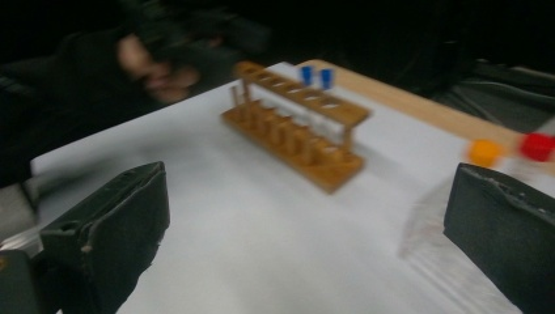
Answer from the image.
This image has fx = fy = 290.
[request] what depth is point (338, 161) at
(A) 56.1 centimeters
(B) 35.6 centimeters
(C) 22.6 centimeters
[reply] (B)
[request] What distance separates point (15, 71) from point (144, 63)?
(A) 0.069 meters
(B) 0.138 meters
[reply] (B)
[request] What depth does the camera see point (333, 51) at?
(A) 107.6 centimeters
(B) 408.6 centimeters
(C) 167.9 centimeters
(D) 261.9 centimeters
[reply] (C)
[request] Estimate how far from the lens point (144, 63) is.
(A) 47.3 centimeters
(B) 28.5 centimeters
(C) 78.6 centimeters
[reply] (B)
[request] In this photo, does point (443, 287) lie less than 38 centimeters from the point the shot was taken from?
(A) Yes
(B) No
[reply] (A)
